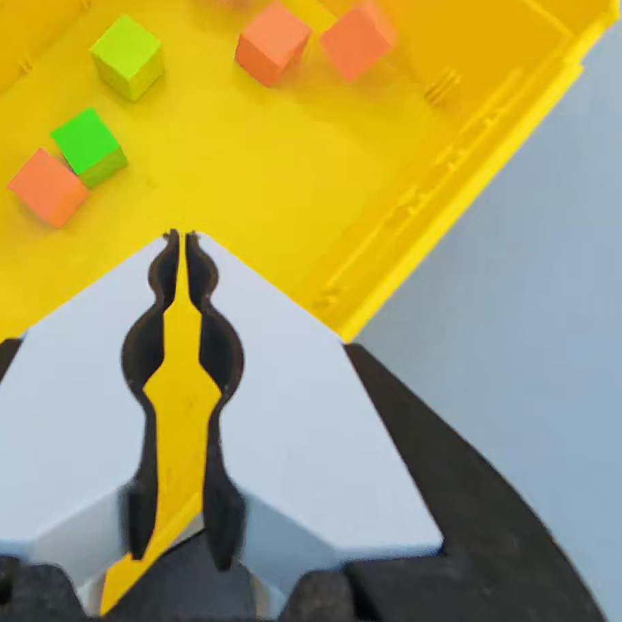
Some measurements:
Find the depth of the spot at (493, 251). -> 12.2 inches
depth of the spot at (318, 408) -> 3.3 inches
Which of the two, the spot at (332, 336) or the spot at (296, 268), is further from the camera? -> The spot at (296, 268)
